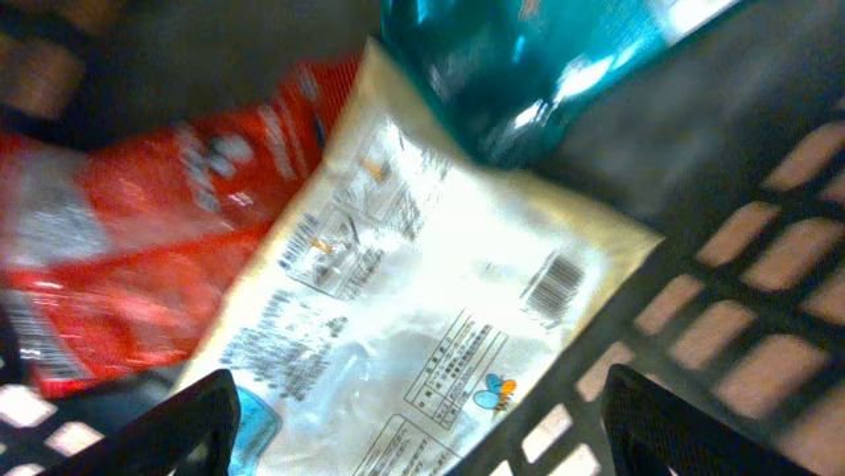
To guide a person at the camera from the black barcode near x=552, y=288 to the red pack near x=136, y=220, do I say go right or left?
Left.
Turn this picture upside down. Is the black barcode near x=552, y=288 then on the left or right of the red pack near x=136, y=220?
Left.
